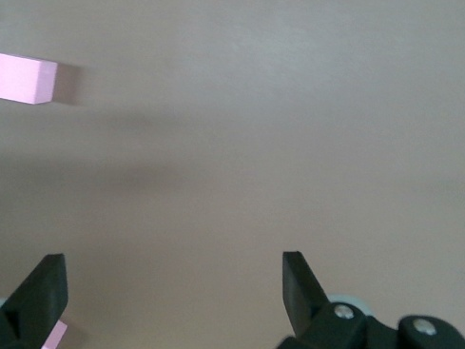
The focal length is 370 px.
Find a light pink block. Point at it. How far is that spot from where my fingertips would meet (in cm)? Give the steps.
Where the fingertips would meet: pixel (175, 257), depth: about 16.4 cm
Light pink block: pixel (23, 79), depth: about 48.6 cm
Ahead = object depth - fingertip depth = 48.6 - 16.4 = 32.2 cm
Right of the fingertips: about -22.4 cm
Down from the fingertips: about -11.8 cm
Distance = sqrt(ahead^2 + right^2 + down^2) = sqrt(32.2^2 + (-22.4)^2 + (-11.8)^2) = 41.0 cm
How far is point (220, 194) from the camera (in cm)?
56.1
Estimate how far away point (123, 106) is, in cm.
54.8
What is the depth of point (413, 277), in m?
0.57
